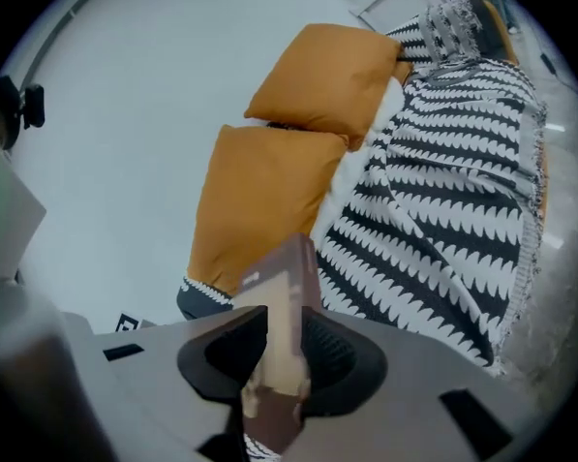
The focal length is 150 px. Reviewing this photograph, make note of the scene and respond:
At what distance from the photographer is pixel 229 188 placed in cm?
35.1

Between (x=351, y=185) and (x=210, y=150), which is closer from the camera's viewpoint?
(x=351, y=185)

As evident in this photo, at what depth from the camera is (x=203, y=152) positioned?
476 mm

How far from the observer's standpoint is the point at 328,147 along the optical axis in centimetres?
32.4

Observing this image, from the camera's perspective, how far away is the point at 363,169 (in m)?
0.333

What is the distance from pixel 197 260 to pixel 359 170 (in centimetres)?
51.2

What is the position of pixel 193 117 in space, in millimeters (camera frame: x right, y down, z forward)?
(-364, -439, 415)

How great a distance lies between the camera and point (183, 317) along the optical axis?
683 millimetres

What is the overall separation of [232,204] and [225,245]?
10.1 cm

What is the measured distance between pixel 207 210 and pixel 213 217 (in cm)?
3.8

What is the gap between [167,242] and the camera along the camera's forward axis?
0.542 m

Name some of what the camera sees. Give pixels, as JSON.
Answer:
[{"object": "book", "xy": [286, 308]}]

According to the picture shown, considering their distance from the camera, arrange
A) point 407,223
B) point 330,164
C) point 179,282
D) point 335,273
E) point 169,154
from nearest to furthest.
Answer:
point 407,223
point 335,273
point 330,164
point 169,154
point 179,282

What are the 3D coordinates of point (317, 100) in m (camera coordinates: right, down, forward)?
(0.080, -0.364, 0.325)

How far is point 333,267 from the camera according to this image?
0.973 ft

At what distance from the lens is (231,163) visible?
1.197 feet

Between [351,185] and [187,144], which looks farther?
[187,144]

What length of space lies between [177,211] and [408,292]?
74.8cm
